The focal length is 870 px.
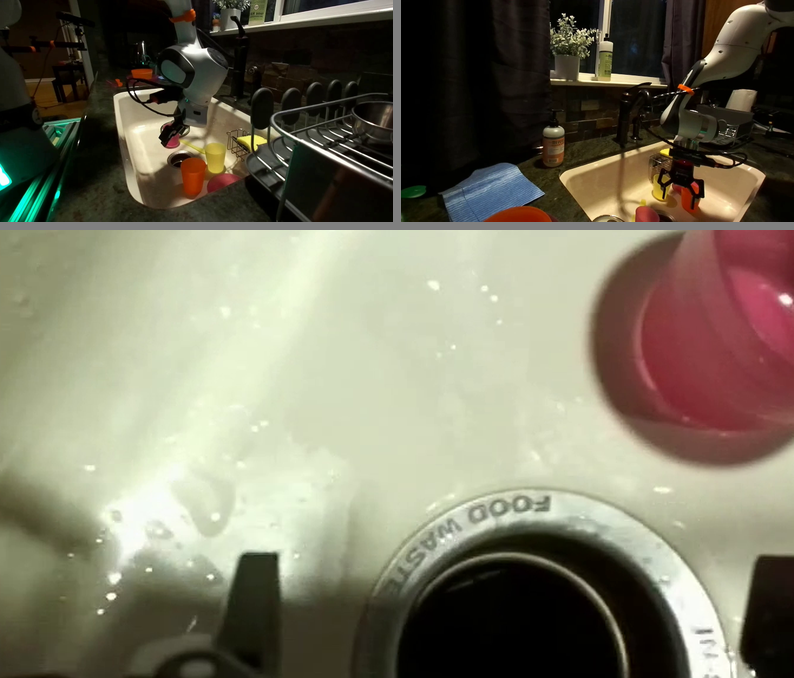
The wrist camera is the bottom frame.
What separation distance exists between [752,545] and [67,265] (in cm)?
22.7

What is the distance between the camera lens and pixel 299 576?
0.255 m

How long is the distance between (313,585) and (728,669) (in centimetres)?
12.5

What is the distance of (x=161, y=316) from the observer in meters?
0.266

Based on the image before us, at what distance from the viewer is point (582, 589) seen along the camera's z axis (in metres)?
0.264

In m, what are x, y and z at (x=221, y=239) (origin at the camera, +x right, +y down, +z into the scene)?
(-0.055, -0.067, 0.273)

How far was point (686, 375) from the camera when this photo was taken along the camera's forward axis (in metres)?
0.248

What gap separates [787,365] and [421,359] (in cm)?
11.0

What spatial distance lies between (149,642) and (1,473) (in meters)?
0.067

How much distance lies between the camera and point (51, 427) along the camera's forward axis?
255 mm

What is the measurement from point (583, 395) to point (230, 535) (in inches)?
4.62

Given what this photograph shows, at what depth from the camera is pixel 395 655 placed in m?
0.252

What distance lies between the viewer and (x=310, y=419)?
0.869ft

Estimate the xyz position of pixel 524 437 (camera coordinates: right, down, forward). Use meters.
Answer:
(0.039, -0.005, 0.271)

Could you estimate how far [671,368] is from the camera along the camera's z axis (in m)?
0.255

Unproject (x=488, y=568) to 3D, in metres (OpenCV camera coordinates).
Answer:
(0.027, 0.035, 0.263)

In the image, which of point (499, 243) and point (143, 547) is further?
point (499, 243)

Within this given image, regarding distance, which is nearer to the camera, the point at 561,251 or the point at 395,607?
the point at 395,607

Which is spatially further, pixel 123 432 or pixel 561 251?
pixel 561 251

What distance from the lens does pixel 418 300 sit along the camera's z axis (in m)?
0.276
